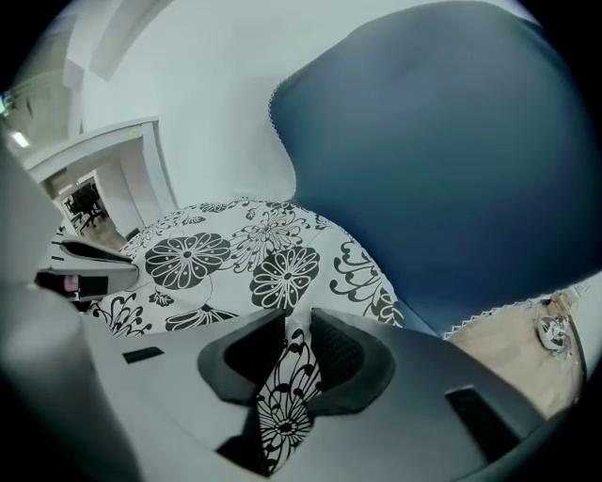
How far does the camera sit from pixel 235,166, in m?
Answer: 0.414
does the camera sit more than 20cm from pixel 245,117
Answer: yes
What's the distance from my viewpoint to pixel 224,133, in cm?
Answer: 35.4
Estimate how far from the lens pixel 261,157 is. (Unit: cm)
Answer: 37.8
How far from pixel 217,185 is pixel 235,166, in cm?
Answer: 12.9
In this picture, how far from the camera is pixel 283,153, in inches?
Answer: 14.0
